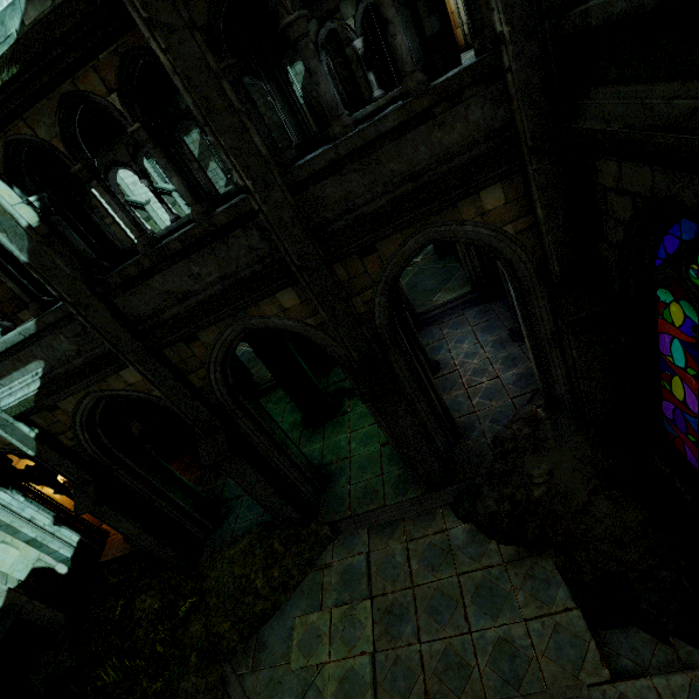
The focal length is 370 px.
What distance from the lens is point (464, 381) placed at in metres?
9.26

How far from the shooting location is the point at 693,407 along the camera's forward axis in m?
6.27

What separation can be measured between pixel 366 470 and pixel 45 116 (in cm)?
800

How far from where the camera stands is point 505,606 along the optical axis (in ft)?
18.4

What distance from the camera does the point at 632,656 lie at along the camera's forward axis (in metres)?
4.62

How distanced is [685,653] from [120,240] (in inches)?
568

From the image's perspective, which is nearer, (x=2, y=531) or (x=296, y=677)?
(x=296, y=677)

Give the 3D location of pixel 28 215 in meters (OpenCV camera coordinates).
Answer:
(-4.24, -1.77, 5.04)

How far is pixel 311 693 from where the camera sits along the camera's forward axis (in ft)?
19.4

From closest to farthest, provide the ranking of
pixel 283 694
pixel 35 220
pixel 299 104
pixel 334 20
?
1. pixel 35 220
2. pixel 283 694
3. pixel 334 20
4. pixel 299 104

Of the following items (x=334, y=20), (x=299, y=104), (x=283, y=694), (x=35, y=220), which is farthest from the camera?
(x=299, y=104)

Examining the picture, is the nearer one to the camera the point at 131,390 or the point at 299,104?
the point at 131,390

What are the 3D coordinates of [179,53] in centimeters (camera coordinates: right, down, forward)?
(-176, -308, 395)

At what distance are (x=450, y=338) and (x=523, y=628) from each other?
7.14m

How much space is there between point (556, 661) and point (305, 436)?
284 inches

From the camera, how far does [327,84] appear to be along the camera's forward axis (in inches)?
175

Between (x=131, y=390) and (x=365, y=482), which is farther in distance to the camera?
(x=365, y=482)

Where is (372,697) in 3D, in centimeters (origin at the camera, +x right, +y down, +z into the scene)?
(34, 512, 548)

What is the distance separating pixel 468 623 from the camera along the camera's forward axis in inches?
223

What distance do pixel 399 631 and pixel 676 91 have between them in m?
7.47

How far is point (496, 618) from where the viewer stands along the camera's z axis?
18.2 feet

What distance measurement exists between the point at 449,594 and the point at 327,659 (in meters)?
2.28

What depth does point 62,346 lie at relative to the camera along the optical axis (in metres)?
6.20
